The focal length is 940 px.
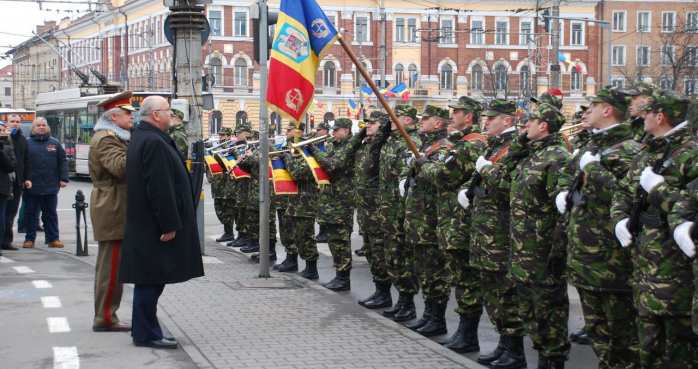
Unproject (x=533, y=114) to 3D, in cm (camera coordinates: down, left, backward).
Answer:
(-53, -139, -709)

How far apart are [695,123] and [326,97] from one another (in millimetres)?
47771

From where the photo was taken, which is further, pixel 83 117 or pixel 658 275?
pixel 83 117

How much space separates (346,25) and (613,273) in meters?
66.2

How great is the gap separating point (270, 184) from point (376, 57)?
192ft

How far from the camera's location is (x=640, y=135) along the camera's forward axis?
20.7ft

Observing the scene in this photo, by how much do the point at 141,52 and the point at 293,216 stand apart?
67127mm

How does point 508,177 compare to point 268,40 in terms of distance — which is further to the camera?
point 268,40

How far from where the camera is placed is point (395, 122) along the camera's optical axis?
884 cm

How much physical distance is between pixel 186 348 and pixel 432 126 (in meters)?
3.07

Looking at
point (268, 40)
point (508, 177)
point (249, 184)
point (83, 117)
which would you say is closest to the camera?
point (508, 177)

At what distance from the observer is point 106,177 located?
27.2ft

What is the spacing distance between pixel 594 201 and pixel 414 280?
3.47 metres

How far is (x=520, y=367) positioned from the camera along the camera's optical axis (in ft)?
24.6

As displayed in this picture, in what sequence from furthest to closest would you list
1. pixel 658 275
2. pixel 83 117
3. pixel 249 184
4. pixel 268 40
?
pixel 83 117, pixel 249 184, pixel 268 40, pixel 658 275

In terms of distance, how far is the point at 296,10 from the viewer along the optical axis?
10078mm

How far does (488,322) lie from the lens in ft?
31.2

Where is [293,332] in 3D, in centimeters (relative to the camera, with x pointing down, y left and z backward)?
(135, 51, -857)

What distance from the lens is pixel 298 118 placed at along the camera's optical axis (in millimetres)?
10336

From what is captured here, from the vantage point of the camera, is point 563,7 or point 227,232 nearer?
point 227,232

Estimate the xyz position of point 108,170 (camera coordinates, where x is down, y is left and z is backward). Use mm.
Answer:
(-122, 2099, -8188)

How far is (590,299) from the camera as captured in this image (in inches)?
249

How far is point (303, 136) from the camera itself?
13.6 metres
